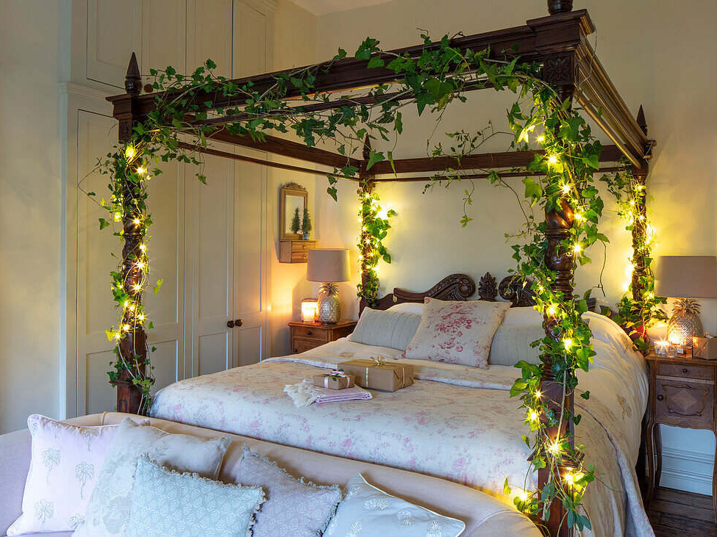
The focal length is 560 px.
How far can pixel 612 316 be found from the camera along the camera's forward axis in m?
4.01

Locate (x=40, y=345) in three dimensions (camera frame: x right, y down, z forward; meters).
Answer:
(-1.83, 0.44, 3.25)

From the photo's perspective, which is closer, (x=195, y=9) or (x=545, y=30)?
(x=545, y=30)

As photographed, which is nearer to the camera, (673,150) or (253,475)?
(253,475)

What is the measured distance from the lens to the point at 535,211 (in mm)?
4314

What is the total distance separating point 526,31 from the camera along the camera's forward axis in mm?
1785

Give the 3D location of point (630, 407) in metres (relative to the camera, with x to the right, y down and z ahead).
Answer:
(1.45, 0.74, 3.01)

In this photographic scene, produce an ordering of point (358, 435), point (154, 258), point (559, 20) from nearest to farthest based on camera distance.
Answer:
point (559, 20) < point (358, 435) < point (154, 258)

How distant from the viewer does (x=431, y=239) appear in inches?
189

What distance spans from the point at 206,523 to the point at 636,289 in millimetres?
3292

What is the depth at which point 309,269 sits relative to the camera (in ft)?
15.9

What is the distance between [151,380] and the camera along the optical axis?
284cm

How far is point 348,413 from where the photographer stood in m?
2.43

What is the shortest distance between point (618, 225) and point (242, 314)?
2974mm

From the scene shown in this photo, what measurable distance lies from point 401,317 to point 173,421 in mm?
1873

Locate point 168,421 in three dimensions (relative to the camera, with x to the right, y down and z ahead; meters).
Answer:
(-0.88, 0.71, 2.63)

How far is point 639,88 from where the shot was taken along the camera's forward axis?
13.2 ft

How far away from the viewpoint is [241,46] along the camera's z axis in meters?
4.62

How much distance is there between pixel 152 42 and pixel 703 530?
4600mm

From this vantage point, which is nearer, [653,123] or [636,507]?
[636,507]

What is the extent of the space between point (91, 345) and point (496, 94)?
347 centimetres

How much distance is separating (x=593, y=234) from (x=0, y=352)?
9.97 ft

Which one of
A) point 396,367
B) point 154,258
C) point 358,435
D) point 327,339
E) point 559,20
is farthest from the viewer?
point 327,339
